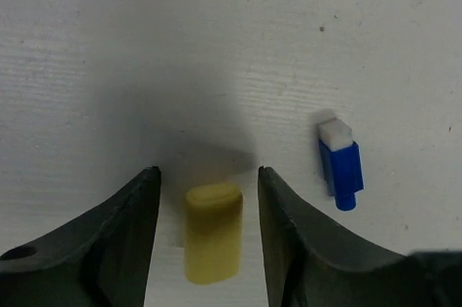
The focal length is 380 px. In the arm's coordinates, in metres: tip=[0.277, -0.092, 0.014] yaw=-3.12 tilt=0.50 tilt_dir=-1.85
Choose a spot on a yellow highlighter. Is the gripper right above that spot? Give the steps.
Yellow highlighter: pixel (212, 205)
Spot straight below the gripper: (211, 167)
Offset right in the image: about -0.002 m
Offset up in the image: about -0.009 m
Image right, in the arm's axes = (cos(yaw), sin(yaw)) = (cos(-3.12), sin(-3.12)) = (-1.000, -0.022)
Image up, in the arm's axes = (-sin(yaw), cos(yaw)) = (0.022, -1.000)
Move = offset right * image right + offset up * image up = -0.002 * (-1.000, -0.022) + (-0.009) * (0.022, -1.000) = (0.002, 0.009) m
Target = tip + move = (0.277, -0.092) + (0.002, 0.009) = (0.279, -0.083) m
Distance to move = sqrt(0.002^2 + 0.009^2) = 0.009 m
Lined up (within 0.02 m)? 0.009 < 0.02, so yes
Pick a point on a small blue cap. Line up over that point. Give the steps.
Small blue cap: pixel (341, 162)
Spot straight below the gripper: (211, 167)
Offset right in the image: about 0.050 m
Offset up in the image: about 0.004 m
Image right, in the arm's axes = (cos(yaw), sin(yaw)) = (cos(-3.12), sin(-3.12)) = (-1.000, -0.022)
Image up, in the arm's axes = (-sin(yaw), cos(yaw)) = (0.022, -1.000)
Move = offset right * image right + offset up * image up = 0.050 * (-1.000, -0.022) + 0.004 * (0.022, -1.000) = (-0.050, -0.005) m
Target = tip + move = (0.277, -0.092) + (-0.050, -0.005) = (0.227, -0.097) m
Distance to move = sqrt((-0.050)^2 + (-0.005)^2) = 0.050 m
Already lined up (within 0.02 m)? 0.050 >= 0.02, so no
